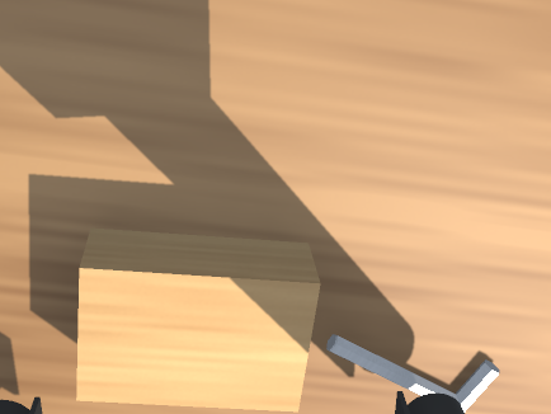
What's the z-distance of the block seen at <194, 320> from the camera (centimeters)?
From the viewpoint of this photo, the block seen at <194, 320> is 13.3 centimetres away.
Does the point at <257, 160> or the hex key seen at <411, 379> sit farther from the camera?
Comparing the hex key seen at <411, 379> and the point at <257, 160>, the more distant object is the hex key seen at <411, 379>.
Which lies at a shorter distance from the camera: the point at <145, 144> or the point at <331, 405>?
The point at <145, 144> and the point at <331, 405> differ in depth, and the closer of them is the point at <145, 144>.
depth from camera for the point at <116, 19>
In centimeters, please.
The point at <116, 19> lies at roughly 12.3 centimetres from the camera.
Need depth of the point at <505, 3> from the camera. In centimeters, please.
The camera sees the point at <505, 3> at a depth of 12.9 centimetres.
